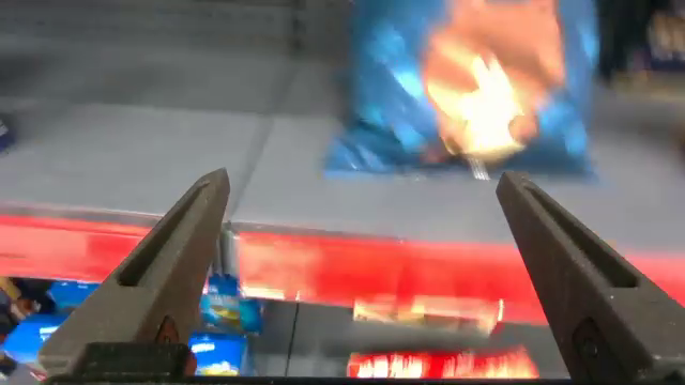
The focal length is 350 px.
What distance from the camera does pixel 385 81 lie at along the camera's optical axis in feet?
0.76

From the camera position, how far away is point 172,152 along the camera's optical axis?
0.27 metres

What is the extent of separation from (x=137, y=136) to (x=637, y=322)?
0.32 meters

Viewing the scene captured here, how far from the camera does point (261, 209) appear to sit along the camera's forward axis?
0.744 feet

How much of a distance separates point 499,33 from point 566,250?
168 millimetres

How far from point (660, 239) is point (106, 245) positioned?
355 millimetres

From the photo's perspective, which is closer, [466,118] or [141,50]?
[466,118]

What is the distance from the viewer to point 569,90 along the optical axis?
0.22 metres

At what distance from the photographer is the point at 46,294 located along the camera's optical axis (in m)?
0.53

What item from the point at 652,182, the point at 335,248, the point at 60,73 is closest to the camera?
the point at 335,248

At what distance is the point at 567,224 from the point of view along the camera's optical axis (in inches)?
3.73

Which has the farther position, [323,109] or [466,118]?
[323,109]

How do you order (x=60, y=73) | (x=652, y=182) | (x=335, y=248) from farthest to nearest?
(x=60, y=73) > (x=652, y=182) > (x=335, y=248)

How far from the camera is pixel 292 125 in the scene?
1.001 ft

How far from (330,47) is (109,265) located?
1.094ft

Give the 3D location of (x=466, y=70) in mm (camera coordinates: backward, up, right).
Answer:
(-219, 77, 78)

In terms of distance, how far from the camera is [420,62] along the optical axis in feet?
0.73

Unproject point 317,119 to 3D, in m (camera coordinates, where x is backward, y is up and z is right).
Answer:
(-0.316, 0.066, -0.023)

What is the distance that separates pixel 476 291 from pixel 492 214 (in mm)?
53

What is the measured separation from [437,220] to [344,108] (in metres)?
0.16

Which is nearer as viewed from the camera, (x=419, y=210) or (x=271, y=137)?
(x=419, y=210)

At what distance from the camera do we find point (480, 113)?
230 mm

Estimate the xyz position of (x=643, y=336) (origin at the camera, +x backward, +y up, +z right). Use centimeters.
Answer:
(-6.4, -2.7, 5.6)
